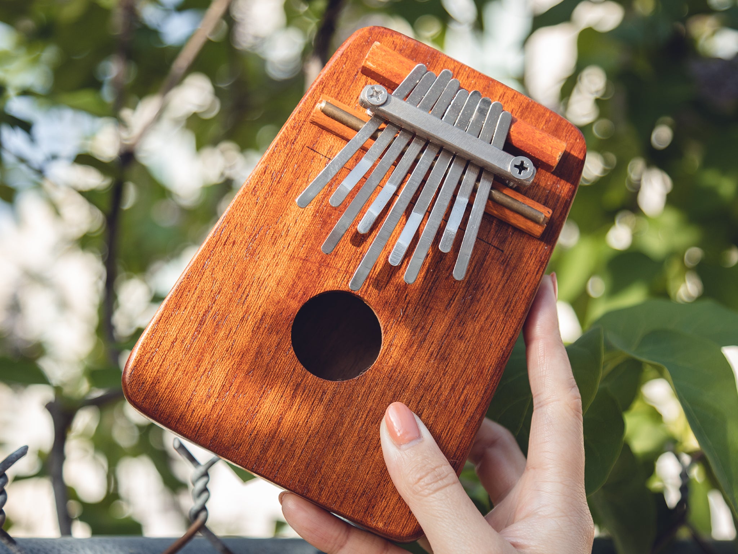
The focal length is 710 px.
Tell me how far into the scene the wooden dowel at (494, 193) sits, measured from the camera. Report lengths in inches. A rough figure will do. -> 10in
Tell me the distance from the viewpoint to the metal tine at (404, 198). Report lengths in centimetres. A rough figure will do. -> 24cm
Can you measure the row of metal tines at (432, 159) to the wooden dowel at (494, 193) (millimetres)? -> 25mm
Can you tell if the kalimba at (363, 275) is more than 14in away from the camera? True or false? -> False
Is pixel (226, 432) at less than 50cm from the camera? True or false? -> True
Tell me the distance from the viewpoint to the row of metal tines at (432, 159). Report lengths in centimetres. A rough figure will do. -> 24cm
